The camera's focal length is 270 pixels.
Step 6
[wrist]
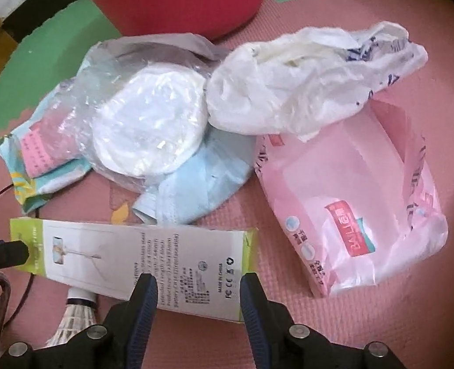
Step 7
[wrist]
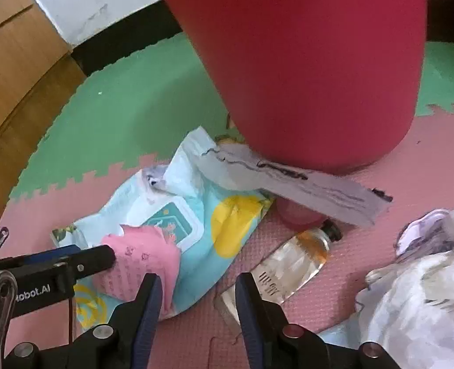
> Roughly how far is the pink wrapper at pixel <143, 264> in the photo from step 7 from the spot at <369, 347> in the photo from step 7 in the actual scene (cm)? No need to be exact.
Roughly 16 centimetres
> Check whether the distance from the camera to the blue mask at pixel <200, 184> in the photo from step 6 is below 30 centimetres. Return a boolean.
True
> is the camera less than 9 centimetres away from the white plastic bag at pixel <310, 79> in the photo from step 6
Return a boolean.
False
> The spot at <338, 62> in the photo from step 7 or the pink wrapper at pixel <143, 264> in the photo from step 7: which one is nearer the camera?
The spot at <338, 62> in the photo from step 7
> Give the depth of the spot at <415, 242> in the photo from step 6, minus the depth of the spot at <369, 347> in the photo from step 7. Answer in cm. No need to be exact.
5 centimetres
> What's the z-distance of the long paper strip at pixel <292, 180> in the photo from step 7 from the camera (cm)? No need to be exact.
Roughly 18 centimetres
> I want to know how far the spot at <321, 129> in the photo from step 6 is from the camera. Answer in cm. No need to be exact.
Roughly 12 centimetres
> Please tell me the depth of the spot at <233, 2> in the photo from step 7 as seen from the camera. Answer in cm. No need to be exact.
Roughly 12 centimetres
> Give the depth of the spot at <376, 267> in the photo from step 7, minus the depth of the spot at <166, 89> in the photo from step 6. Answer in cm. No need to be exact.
-3 centimetres
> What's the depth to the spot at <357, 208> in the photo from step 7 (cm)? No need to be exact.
Roughly 16 centimetres
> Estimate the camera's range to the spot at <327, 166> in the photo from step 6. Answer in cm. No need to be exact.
Roughly 13 centimetres
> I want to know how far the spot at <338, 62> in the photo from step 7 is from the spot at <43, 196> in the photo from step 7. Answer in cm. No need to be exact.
Roughly 49 centimetres
